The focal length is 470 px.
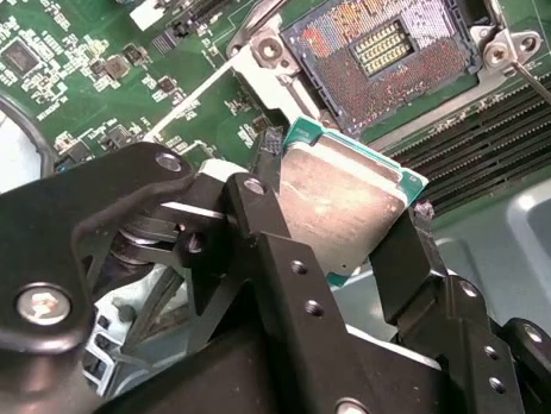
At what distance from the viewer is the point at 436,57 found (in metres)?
0.175

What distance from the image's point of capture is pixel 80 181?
9.2cm

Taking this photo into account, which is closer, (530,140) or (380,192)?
(380,192)

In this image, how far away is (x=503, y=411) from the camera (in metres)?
0.078

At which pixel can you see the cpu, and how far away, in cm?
(346, 195), 14.1 cm

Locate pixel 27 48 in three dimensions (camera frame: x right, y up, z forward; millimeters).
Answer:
(-95, 61, 187)

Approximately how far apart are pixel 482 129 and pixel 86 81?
16.2cm

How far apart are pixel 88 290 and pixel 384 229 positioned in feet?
0.316

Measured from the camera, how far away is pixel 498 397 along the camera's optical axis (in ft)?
0.262

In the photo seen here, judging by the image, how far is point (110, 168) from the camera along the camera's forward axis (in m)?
0.100

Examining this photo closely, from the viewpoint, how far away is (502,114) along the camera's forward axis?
0.186m

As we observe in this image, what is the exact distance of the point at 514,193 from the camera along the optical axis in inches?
8.20

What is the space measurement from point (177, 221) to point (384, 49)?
110 millimetres

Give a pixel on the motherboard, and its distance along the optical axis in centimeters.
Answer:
[69, 51], 18.7 centimeters

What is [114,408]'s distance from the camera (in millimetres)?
62

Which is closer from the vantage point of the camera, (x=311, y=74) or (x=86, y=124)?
(x=311, y=74)

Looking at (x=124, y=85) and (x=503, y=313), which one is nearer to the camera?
(x=503, y=313)

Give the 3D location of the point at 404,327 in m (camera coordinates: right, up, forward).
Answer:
(0.033, -0.031, 0.119)

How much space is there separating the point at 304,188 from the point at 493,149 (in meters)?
0.102
